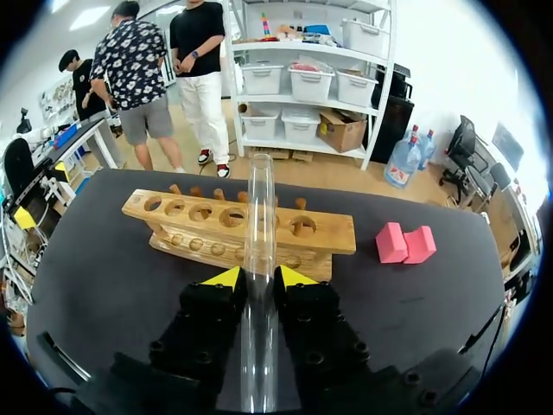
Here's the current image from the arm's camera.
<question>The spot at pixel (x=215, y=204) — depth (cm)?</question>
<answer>16.2</answer>
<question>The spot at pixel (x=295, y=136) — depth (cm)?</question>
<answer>140.6</answer>
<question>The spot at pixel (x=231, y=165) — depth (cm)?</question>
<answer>156.7</answer>
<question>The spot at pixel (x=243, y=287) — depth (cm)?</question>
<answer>9.5</answer>
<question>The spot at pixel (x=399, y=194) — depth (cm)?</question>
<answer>127.3</answer>
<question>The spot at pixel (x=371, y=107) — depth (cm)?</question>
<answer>108.0</answer>
